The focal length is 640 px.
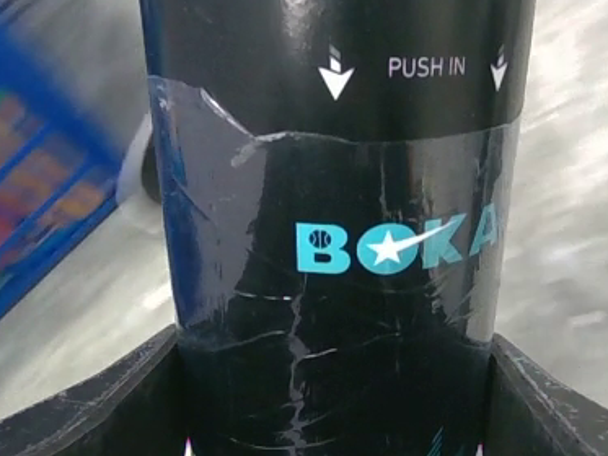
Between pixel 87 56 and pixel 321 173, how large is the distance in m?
0.458

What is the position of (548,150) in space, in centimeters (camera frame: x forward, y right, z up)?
(36.8, 14.4, 4.6)

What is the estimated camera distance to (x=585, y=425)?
3.37 inches

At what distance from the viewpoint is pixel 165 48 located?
109 millimetres

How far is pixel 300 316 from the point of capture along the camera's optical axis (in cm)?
10.5

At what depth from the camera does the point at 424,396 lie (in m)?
0.111

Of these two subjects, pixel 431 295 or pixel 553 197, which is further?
pixel 553 197

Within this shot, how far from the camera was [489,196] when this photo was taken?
0.110 meters

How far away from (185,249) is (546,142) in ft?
1.004

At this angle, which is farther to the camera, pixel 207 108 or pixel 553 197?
pixel 553 197

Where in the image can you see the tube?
(338,199)

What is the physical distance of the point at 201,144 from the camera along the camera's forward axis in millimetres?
107

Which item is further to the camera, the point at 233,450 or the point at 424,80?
the point at 233,450

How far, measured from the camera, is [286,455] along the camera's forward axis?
112 millimetres

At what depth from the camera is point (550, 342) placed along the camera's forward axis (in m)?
0.330

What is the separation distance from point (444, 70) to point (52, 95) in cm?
30.4

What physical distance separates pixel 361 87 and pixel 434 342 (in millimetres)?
46

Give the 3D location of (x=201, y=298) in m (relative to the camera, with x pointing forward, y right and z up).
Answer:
(0.116, -0.018, -0.013)
